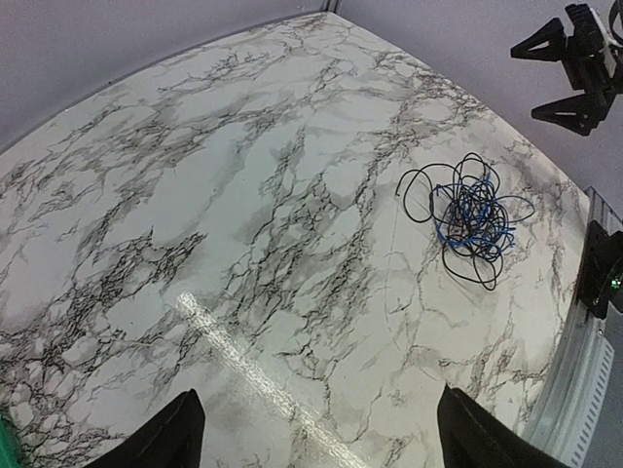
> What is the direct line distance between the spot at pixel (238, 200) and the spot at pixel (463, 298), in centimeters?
That's roughly 26.2 centimeters.
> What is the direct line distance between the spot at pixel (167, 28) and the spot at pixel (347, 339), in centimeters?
That's roughly 53.5 centimeters.
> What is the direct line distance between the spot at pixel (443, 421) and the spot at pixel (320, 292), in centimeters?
That's roughly 21.8 centimeters.
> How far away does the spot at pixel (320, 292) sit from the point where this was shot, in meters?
I'd estimate 0.302 meters.
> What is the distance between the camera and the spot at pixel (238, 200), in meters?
That's 0.335 meters.
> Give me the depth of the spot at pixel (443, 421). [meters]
0.087 meters.
